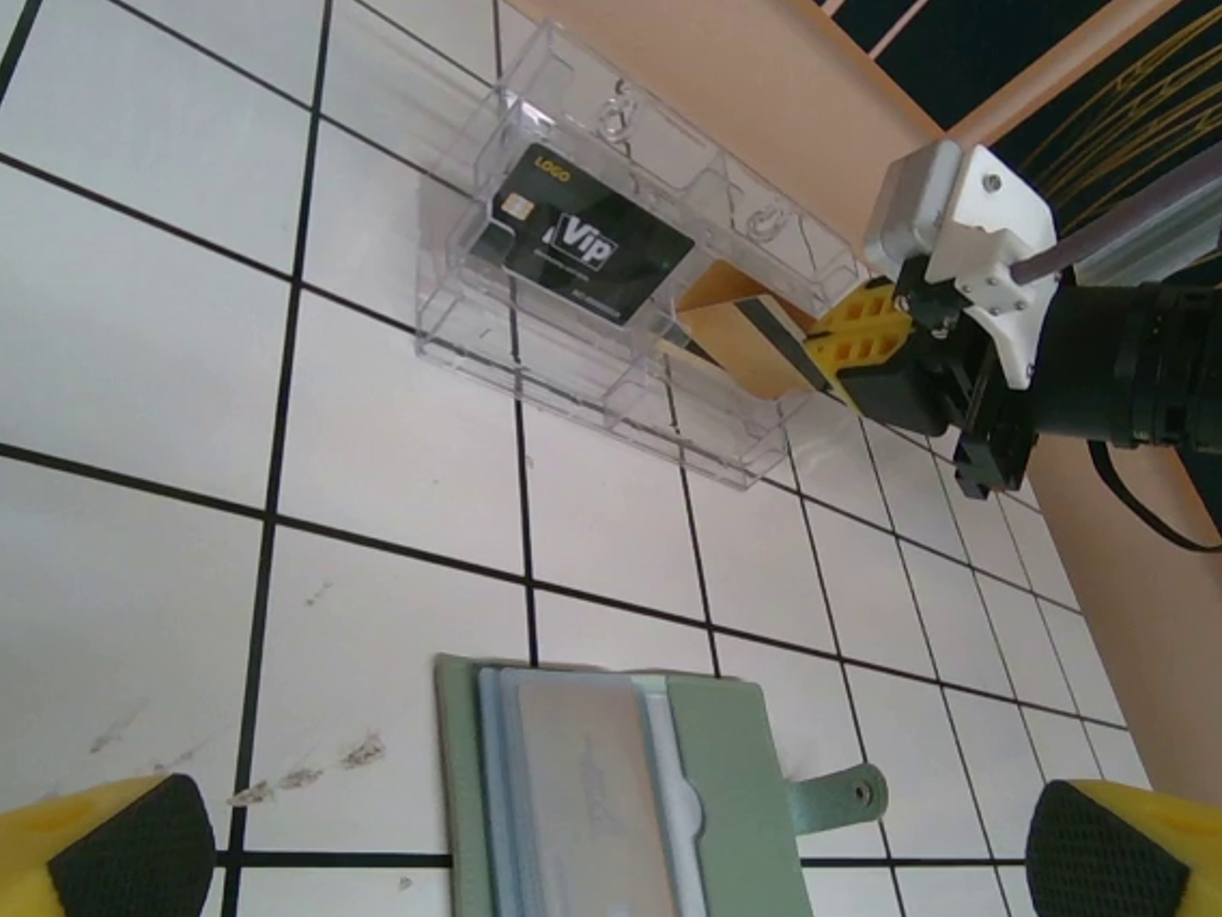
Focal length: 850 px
[request] how wide the black card is, in mm?
[reply] 51
